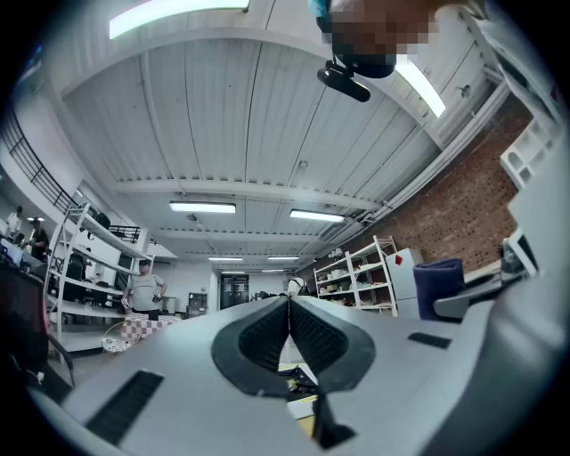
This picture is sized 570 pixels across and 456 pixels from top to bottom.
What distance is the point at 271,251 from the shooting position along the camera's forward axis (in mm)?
5350

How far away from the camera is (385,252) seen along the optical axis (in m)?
2.788

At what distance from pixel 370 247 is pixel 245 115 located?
126.29 inches

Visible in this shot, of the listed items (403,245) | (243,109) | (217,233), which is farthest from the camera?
(217,233)

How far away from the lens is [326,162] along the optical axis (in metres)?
1.927

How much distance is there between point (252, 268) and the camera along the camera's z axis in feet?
18.210

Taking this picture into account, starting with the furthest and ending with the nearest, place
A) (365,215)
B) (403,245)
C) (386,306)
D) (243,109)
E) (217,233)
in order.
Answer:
(217,233) > (365,215) > (403,245) > (386,306) > (243,109)

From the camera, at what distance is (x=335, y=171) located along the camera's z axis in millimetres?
2097

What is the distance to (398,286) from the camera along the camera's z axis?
73.92 inches

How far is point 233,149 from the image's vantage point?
1584 millimetres

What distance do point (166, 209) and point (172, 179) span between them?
113.2 centimetres

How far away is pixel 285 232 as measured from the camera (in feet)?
13.357

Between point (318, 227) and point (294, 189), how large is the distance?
1.870m

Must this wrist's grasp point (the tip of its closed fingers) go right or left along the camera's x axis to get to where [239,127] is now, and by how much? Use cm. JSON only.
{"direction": "left", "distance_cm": 59.1}

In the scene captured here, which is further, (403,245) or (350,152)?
(403,245)

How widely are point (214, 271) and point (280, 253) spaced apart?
3.138 m

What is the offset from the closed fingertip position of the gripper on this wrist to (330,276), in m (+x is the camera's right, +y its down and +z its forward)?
(1.389, 1.440, 3.936)

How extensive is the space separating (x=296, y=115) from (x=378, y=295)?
4.043 meters

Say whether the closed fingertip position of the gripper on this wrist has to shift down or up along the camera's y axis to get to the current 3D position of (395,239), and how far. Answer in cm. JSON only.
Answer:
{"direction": "down", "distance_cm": 15.5}

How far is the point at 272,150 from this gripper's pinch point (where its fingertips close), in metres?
1.972

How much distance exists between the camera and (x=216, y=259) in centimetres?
452.7

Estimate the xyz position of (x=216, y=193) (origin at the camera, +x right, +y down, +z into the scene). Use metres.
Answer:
(-1.333, -0.690, 2.322)

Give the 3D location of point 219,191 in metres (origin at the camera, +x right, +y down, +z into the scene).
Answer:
(-1.107, -0.640, 2.008)

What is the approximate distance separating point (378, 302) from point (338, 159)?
3.249 m

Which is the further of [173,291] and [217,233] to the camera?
[173,291]

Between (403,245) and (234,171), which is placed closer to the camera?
(234,171)

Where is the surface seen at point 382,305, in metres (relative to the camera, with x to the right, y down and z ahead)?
(1.915, 1.530, 2.142)
